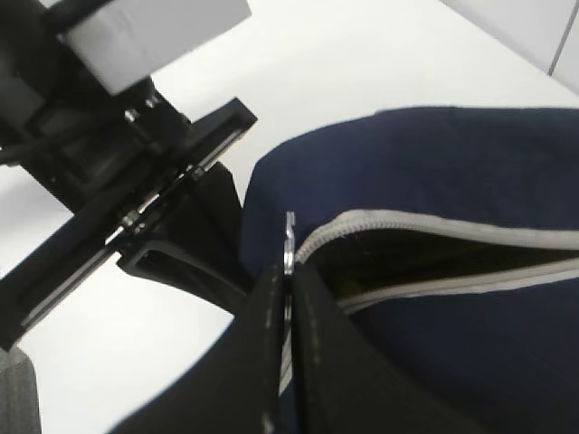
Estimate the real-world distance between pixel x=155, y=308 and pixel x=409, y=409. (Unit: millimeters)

About 389 mm

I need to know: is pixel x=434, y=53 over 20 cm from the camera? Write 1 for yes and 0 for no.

1

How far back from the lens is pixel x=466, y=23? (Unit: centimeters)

About 62.0 cm

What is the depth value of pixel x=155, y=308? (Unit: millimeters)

About 415 mm

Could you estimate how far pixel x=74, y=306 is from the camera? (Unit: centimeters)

About 42.8 cm

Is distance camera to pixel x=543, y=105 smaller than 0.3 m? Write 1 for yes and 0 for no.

0

